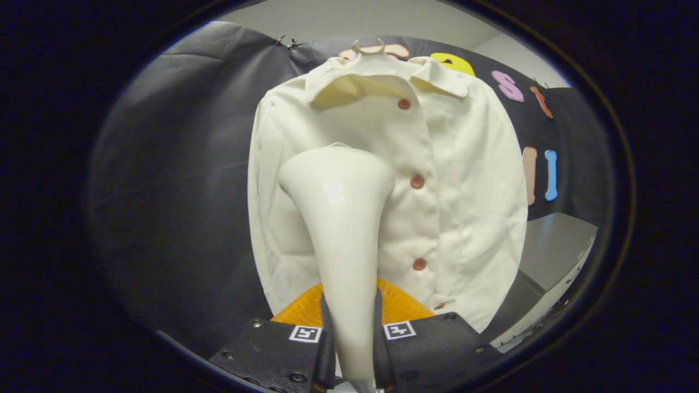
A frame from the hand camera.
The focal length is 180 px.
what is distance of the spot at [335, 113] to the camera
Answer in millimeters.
It's 170 mm away.
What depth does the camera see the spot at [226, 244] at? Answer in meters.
Estimated at 0.270 m.
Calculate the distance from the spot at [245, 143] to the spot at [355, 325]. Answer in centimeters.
Best guess: 43.0 cm.
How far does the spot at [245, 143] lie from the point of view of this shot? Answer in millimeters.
The camera is 332 mm from the spot at [245, 143].
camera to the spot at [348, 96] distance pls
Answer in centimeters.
That's 16.0 cm.
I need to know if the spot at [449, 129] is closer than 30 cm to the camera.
yes
